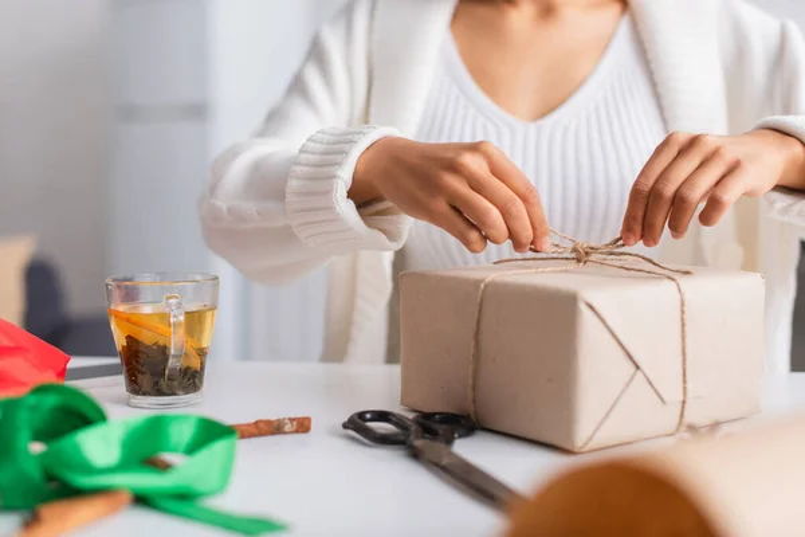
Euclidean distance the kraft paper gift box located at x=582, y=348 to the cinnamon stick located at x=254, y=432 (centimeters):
22.4
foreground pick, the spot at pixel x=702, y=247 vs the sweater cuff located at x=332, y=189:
sweater cuff located at x=332, y=189
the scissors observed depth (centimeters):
91.4
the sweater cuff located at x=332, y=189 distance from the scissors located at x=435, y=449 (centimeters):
33.1
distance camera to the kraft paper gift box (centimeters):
93.8
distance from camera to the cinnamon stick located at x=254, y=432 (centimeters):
97.7
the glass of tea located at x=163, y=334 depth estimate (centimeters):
106.4
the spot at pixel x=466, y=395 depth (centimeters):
101.8
